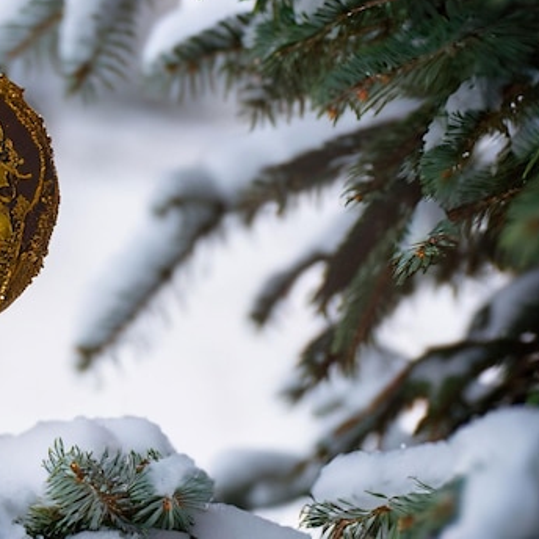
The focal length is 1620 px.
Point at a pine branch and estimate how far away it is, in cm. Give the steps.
Pixel: (155, 260)
Edges: (80, 368), (210, 179)
Size in pixels = sqrt((210 - 80)^2 + (368 - 179)^2) = 229 px
Physical size ≈ 9.2 cm
Distance from the camera = focal length * physical size / size in pixels = 1620 * 9.2 / 229 = 65.1 cm
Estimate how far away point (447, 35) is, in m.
0.42
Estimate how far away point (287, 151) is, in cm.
61.0
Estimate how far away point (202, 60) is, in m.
0.56
